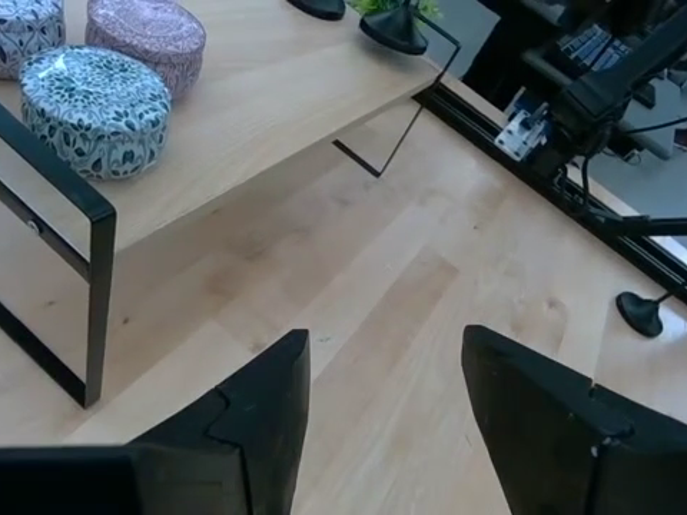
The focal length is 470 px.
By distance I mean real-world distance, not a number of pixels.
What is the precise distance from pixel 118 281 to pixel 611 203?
2.508 ft

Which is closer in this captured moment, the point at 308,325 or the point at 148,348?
the point at 148,348

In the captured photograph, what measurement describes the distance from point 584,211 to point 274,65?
0.556 metres

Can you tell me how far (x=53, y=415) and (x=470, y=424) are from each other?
0.318m

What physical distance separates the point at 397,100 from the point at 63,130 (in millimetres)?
288

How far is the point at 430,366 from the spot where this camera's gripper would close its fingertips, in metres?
0.333

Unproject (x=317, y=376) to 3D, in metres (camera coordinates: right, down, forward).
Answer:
(-0.022, 0.096, 0.372)

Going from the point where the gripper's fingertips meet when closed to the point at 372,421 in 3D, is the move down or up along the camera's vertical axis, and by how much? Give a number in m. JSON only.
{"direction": "down", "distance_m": 0.110}

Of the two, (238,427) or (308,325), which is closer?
(238,427)

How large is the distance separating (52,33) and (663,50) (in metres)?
0.698

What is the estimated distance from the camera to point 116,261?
20.6 centimetres

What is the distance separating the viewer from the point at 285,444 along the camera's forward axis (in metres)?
0.080

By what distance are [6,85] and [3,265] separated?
150mm

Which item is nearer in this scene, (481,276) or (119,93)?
(119,93)

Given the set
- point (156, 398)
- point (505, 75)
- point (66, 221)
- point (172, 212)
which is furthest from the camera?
point (505, 75)

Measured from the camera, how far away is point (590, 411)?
0.212 ft

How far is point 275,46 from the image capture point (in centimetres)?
37.7

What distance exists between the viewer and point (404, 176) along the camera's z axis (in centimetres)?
60.3

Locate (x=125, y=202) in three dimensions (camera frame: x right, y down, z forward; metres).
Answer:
(-0.104, -0.026, 0.220)

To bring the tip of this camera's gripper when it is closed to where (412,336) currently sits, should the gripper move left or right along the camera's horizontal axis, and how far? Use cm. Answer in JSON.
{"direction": "right", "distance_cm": 5.6}

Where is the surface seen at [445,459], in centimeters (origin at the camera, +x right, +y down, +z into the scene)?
(8.2, 16.3, 37.1)

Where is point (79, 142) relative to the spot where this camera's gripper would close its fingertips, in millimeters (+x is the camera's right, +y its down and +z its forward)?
(-122, -69, 86)

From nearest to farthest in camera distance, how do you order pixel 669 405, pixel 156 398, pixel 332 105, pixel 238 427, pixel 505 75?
pixel 238 427, pixel 156 398, pixel 332 105, pixel 669 405, pixel 505 75

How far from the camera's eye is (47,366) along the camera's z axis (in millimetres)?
295

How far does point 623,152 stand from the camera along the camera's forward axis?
3.066 ft

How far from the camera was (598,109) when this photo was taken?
642mm

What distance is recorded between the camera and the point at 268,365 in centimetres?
8.4
